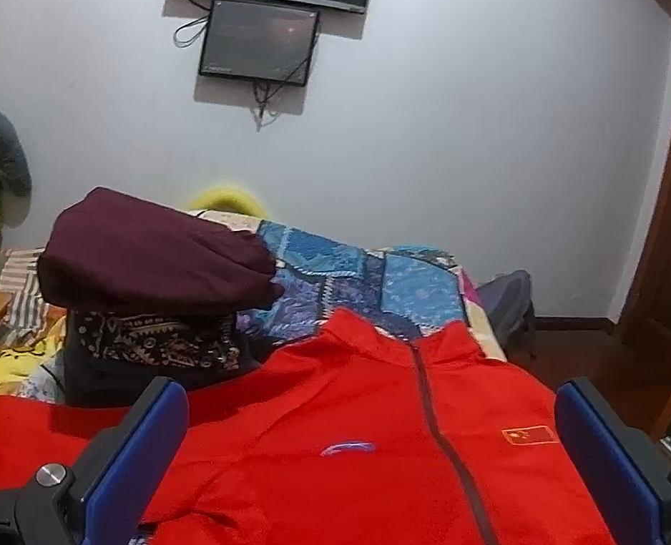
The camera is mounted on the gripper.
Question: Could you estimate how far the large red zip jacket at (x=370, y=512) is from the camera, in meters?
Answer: 0.33 m

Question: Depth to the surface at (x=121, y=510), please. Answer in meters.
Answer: 0.08 m

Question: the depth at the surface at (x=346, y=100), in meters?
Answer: 1.49 m

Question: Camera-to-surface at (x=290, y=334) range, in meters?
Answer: 0.63 m

